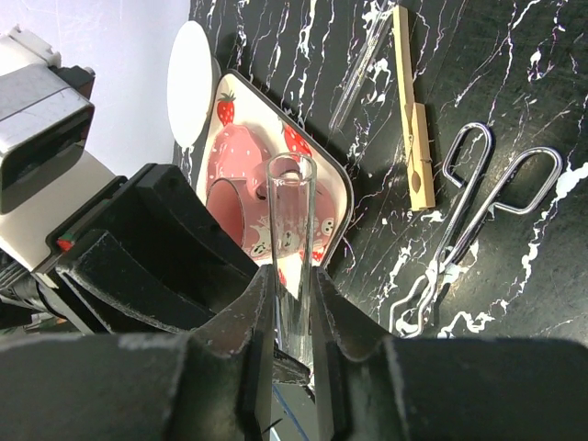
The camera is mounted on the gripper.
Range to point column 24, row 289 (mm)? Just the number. 190
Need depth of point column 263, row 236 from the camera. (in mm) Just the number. 340
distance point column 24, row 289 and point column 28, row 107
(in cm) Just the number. 11.7
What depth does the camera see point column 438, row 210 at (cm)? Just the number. 30.3
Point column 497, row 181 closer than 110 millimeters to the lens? no
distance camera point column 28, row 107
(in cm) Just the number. 11.9
